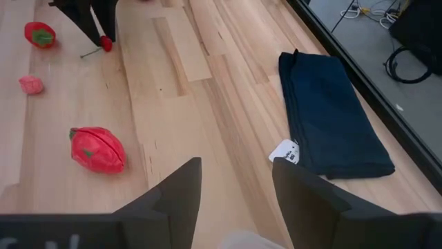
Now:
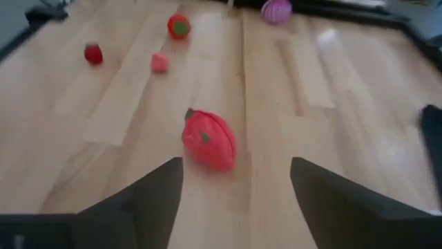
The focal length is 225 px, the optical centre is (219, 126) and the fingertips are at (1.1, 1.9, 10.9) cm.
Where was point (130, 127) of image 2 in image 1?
[22, 161]
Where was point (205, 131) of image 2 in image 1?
[88, 149]
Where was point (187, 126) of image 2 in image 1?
[73, 146]
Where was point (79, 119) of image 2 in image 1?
out of view
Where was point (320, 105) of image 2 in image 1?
[198, 79]
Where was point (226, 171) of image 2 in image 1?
[118, 171]
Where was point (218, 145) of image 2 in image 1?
[103, 156]
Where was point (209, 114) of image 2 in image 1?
[89, 130]
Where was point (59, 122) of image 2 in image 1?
out of view
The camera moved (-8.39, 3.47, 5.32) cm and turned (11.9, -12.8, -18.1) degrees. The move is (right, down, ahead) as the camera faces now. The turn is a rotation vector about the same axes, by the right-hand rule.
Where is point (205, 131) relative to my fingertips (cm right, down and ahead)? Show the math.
Same point in image 1: (88, 149)
Lens distortion: small
Corrected for the turn = (88, 149) rotated by (-11.9, 12.8, 18.1) degrees = (138, 161)
Shift in x = 138 - 205 = -67 px
Pixels from centre = 138 - 219 = -81 px
Depth = (focal length * move right - pixels from centre * move ahead) / shift = (225 * (-8.39) - (-81) * 5.32) / (-67) = (-1887.75 - (-430.92)) / (-67) = -1456.83 / (-67) = 21.7 cm
Right of the camera = (x - centre x) * depth / focal length = (205 - 219) * 21.7 / 225 = -1.4 cm
Down from the camera = (y - centre y) * depth / focal length = (131 - 126) * 21.7 / 225 = 0.5 cm
From the fingertips = (right, down, depth) - fingertips = (-1.4, 0.5, 21.7) - (1.1, 1.9, 10.9) = (-2.5, -1.4, 10.8) cm
Between the fingers? no
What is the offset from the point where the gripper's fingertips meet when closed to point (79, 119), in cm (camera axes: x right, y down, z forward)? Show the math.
Same point in image 1: out of view, so can't triangulate
Depth ≈ 25.6 cm
Right of the camera ≈ -16.1 cm
Down from the camera ≈ -0.8 cm
From the fingertips = (right, down, depth) - fingertips = (-16.1, -0.8, 25.6) - (1.1, 1.9, 10.9) = (-17.2, -2.7, 14.7) cm
Between the fingers? no
